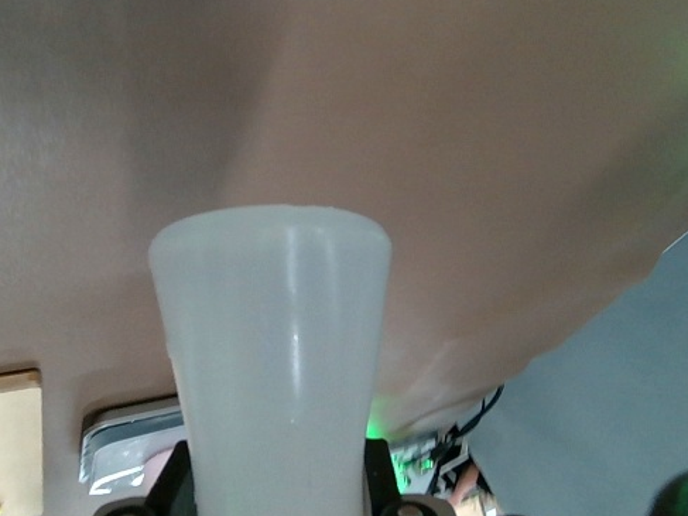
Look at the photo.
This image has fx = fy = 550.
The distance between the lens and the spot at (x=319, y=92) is 29.9 centimetres.
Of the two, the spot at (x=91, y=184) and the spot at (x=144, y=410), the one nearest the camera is the spot at (x=91, y=184).
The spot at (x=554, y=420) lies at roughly 178.2 centimetres from the camera.
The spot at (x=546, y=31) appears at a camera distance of 33.4 centimetres.
